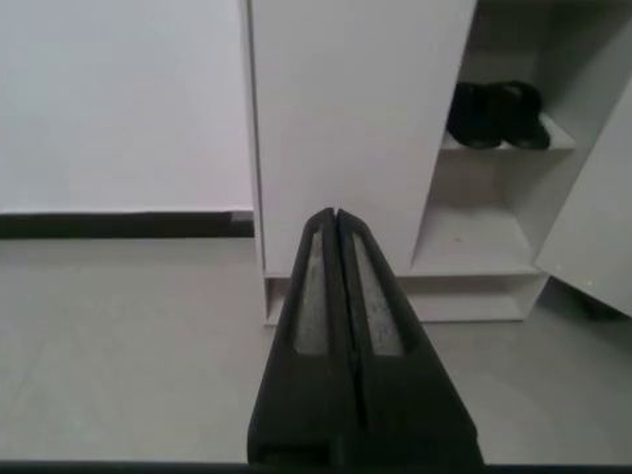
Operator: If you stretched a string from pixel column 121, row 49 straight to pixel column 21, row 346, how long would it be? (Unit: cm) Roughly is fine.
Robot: 58 centimetres
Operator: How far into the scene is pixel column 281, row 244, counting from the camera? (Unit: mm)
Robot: 687 millimetres
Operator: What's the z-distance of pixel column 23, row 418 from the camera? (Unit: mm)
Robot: 685 millimetres
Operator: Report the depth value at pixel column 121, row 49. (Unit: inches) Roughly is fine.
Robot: 30 inches
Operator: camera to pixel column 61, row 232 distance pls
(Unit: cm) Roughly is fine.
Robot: 97 centimetres
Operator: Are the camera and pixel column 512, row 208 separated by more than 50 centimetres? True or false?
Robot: true
